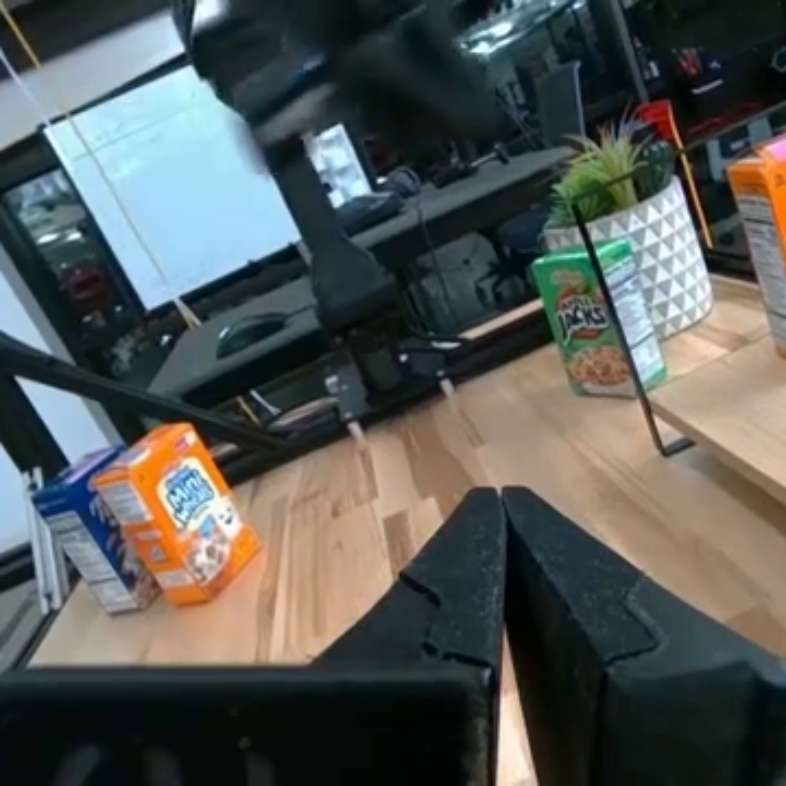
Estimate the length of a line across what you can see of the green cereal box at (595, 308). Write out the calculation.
True size: about 12.4 cm
Opposite edges: (579, 247), (619, 394)
Size in the image = sqrt((619 - 579)^2 + (394 - 247)^2) = 152 px
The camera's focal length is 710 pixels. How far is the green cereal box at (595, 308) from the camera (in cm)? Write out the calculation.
Distance from the camera = focal length * true size / size in the image = 710 * 12.4 / 152 = 57.9 cm
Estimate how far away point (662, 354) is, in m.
0.58
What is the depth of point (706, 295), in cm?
66.4
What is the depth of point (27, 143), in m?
2.76
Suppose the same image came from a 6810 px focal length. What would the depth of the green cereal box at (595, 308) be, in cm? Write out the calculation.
Distance from the camera = focal length * true size / size in the image = 6810 * 12.4 / 152 = 555.6 cm
